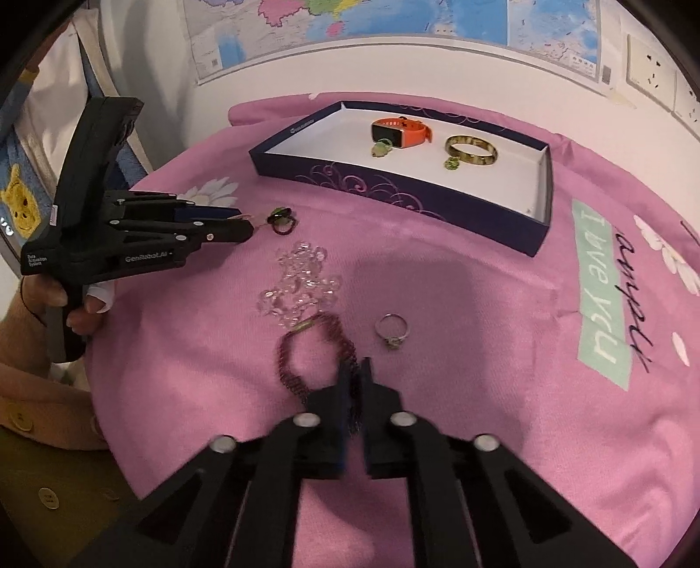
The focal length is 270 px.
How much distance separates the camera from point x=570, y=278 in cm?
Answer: About 14.7 cm
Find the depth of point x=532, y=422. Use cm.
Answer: About 9.9 cm
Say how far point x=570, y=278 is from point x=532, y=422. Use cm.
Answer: About 11.4 cm
